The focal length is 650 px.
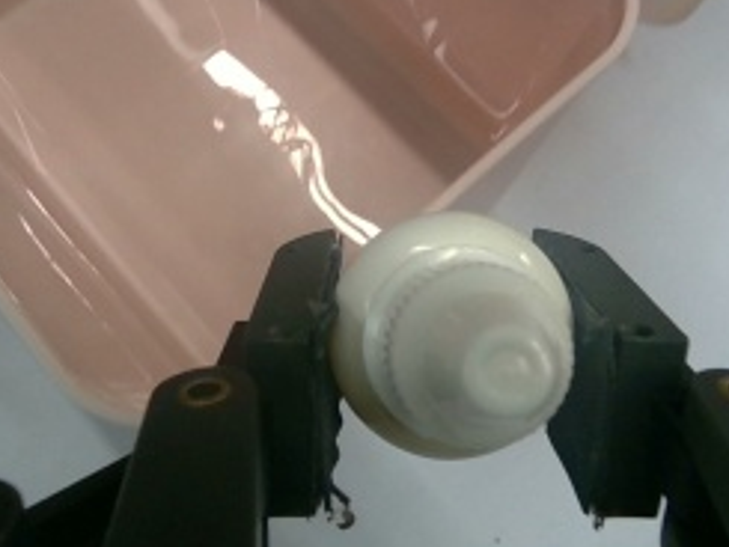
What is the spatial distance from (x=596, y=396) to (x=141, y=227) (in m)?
0.22

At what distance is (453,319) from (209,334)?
193mm

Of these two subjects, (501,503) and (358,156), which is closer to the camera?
(501,503)

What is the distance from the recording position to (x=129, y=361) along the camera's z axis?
251 mm

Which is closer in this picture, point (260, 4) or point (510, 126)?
point (510, 126)

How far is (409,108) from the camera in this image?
27.5cm

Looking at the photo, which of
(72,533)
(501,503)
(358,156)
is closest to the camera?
(72,533)

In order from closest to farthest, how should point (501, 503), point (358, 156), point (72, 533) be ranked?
point (72, 533), point (501, 503), point (358, 156)

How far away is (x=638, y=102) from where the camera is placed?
0.918 feet

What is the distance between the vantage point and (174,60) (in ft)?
0.92

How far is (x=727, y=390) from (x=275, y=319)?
5.1 centimetres

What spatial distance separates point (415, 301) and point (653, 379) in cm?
2.9

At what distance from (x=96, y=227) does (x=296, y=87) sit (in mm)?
101

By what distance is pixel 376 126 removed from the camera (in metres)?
0.27

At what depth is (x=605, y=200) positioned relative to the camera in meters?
0.27

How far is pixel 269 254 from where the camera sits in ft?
0.86

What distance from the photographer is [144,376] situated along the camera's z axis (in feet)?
0.82

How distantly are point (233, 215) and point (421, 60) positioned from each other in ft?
0.33

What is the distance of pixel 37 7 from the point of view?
28.3cm

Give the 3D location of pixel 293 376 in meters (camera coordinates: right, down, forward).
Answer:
(-0.008, 0.012, 0.075)

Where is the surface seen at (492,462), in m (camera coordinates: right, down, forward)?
(0.049, 0.071, 0.246)

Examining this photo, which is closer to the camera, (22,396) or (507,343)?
(507,343)

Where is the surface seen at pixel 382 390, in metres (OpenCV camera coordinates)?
(0.002, 0.014, 0.079)
